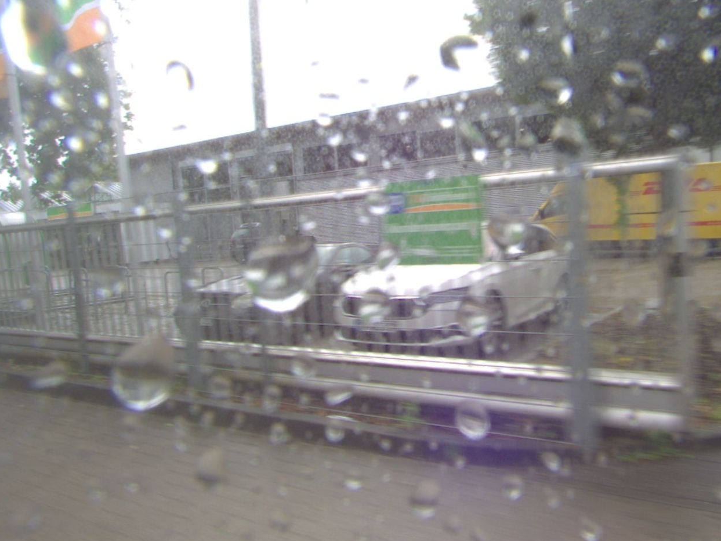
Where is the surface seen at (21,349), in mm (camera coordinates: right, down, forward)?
(-3807, 867, 6957)

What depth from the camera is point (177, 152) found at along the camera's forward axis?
37113 millimetres

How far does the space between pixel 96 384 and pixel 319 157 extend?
28140 millimetres

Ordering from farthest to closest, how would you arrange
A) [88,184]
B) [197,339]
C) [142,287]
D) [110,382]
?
[88,184] > [142,287] > [110,382] > [197,339]

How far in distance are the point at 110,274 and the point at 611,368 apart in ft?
15.4

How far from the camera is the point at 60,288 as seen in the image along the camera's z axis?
21.2ft

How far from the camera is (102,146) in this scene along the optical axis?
45.5ft

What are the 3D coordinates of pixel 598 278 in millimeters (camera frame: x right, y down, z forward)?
(1361, 42, 3112)

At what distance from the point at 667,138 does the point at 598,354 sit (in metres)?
4.16

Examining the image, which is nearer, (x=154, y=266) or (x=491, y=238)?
(x=491, y=238)

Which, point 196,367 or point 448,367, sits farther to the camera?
point 448,367

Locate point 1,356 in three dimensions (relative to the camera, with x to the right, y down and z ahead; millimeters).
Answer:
(-4185, 981, 7247)

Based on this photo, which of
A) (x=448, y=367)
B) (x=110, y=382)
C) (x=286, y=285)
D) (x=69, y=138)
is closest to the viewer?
(x=286, y=285)

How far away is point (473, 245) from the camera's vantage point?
3300mm

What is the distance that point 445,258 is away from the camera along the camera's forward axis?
3426mm

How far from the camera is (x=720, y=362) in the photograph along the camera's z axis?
455cm

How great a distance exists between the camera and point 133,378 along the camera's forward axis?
5800mm

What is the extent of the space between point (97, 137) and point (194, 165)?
23.6 metres

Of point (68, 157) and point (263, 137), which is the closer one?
point (263, 137)

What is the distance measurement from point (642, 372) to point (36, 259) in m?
6.40

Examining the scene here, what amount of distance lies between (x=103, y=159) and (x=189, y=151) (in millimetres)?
22832

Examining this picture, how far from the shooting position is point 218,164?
1388 inches

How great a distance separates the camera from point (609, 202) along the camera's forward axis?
3054 mm
